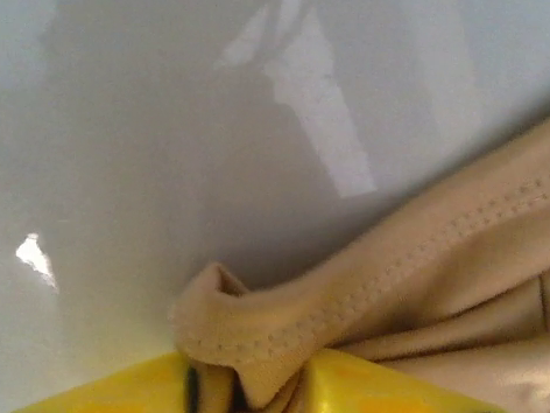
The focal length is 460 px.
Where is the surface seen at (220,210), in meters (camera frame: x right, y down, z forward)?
(-0.009, 0.001, 0.078)

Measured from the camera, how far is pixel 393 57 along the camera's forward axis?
0.07 meters

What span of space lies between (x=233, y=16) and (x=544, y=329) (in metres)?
0.09

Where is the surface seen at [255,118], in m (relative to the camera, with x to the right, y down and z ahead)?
(-0.003, -0.014, 0.071)

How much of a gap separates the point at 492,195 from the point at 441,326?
0.090 ft

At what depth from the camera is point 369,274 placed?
0.08 metres

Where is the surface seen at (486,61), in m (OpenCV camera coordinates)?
(0.034, -0.024, 0.076)

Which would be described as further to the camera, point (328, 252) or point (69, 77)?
point (328, 252)

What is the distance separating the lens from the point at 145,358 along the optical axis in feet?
0.29

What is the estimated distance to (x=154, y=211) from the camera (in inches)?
2.93

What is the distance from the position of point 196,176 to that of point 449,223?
1.79 inches

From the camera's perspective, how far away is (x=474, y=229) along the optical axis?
8.5cm

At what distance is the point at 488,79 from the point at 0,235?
84 mm

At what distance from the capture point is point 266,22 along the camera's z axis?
0.212ft

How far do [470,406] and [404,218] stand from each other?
3.1 cm

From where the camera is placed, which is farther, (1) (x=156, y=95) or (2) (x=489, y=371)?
(2) (x=489, y=371)

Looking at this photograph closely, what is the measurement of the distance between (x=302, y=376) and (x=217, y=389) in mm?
17

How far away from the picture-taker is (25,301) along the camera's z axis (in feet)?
0.25

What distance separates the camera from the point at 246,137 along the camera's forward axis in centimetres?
7.2

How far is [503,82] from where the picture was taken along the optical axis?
0.08m
